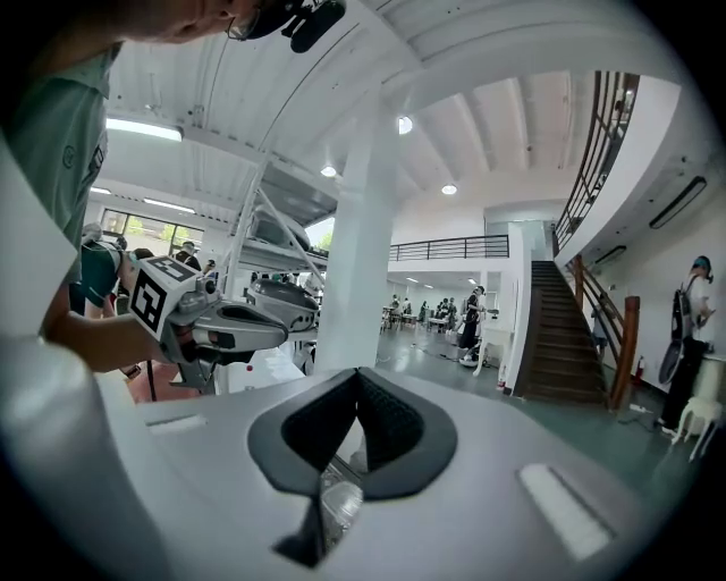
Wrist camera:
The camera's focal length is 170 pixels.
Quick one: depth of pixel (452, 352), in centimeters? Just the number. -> 322.8
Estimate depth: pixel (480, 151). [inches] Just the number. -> 154.8
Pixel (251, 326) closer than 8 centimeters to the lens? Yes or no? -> No
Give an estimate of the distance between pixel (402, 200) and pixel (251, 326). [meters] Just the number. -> 8.617
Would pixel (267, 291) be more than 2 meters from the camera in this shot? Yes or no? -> No
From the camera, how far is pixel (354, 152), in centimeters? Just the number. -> 88.6
